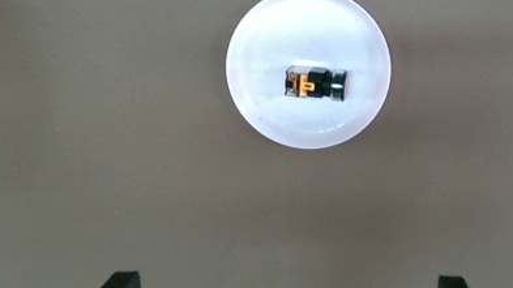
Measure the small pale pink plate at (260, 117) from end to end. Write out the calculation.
True size ≈ 18.6 cm
Endpoints: (250, 10), (367, 127)
Size in the image = √((367 - 250)² + (127 - 10)²) = 165 px
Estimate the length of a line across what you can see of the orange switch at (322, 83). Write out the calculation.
True size ≈ 6.4 cm
Endpoints: (285, 80), (343, 85)
Size in the image = √((343 - 285)² + (85 - 80)²) = 58 px
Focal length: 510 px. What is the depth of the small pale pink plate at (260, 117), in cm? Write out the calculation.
Distance from the camera = focal length × true size / size in the image = 510 × 18.6 / 165 = 57.5 cm
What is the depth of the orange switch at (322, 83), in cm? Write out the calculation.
Distance from the camera = focal length × true size / size in the image = 510 × 6.4 / 58 = 56.3 cm
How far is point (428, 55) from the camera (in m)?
0.573
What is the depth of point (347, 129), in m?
0.590
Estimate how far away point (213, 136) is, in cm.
61.2
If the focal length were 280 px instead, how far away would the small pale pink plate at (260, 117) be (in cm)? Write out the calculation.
Distance from the camera = focal length × true size / size in the image = 280 × 18.6 / 165 = 31.6 cm
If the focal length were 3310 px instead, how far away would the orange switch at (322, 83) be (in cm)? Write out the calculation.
Distance from the camera = focal length × true size / size in the image = 3310 × 6.4 / 58 = 365.2 cm
